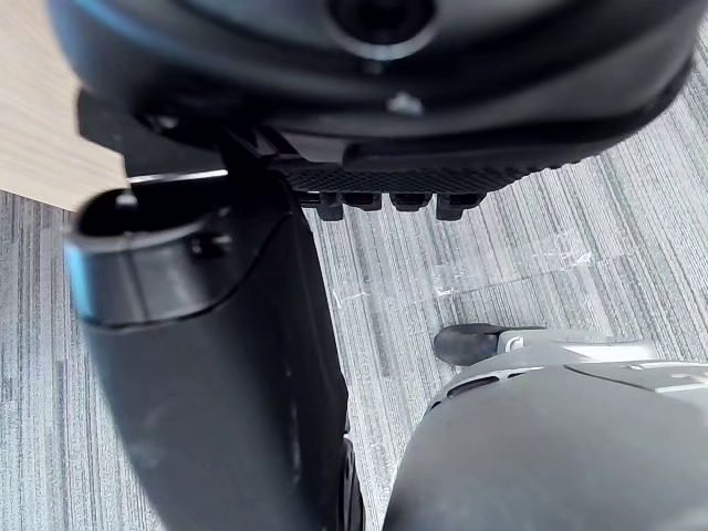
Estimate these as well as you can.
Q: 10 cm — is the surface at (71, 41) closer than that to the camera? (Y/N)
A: Y
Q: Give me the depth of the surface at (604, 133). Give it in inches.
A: I'd estimate 2.7 in.
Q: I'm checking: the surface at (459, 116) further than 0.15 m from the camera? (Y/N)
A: N
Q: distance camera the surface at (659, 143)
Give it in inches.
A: Its depth is about 20.6 in.
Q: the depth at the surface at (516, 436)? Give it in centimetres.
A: 11.6 cm, roughly.
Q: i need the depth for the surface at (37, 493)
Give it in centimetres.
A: Looks like 69.7 cm.
